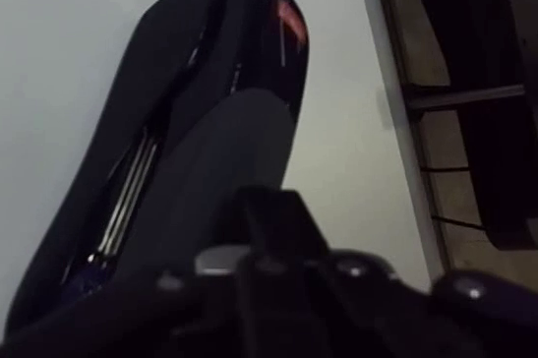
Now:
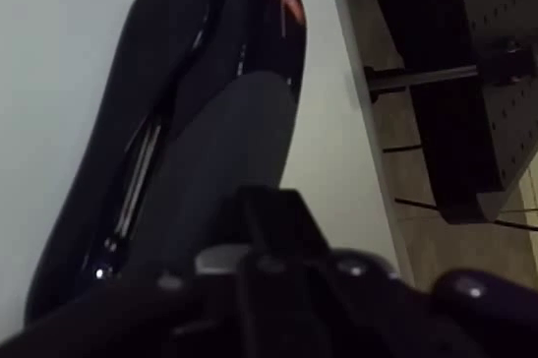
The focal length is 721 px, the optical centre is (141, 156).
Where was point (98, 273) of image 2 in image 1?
[81, 288]
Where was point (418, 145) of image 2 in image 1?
[466, 165]
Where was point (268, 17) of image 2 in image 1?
[265, 36]
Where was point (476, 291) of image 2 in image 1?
on the gripper
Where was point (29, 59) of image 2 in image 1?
[22, 75]
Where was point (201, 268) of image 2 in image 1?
on the gripper
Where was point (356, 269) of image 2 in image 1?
on the gripper
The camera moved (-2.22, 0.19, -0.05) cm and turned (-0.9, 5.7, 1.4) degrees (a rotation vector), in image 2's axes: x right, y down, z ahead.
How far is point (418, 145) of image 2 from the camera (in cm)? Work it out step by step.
Same point in image 1: (466, 165)
Lens distortion: small
With the camera's turn undone = (466, 165) rotated by (0.9, -5.7, -1.4) degrees = (383, 147)
Disparity in x = 383 − 418 = -35 px
Pixels from centre = 383 − 141 = 242 px
Depth = (focal length × move right − pixels from centre × move ahead) ÷ disparity = (721 × (-2.22) − 242 × (-0.05)) ÷ (-35) = (-1600.62 − (-12.1)) ÷ (-35) = -1588.52 ÷ (-35) = 45.4 cm
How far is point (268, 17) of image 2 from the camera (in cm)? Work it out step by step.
Same point in image 1: (265, 36)
Lens distortion: small
With the camera's turn undone = (265, 36) rotated by (0.9, -5.7, -1.4) degrees = (189, 24)
Disparity in x = 189 − 268 = -79 px
Pixels from centre = 189 − 141 = 48 px
Depth = (focal length × move right − pixels from centre × move ahead) ÷ disparity = (721 × (-2.22) − 48 × (-0.05)) ÷ (-79) = (-1600.62 − (-2.4)) ÷ (-79) = -1598.22 ÷ (-79) = 20.2 cm
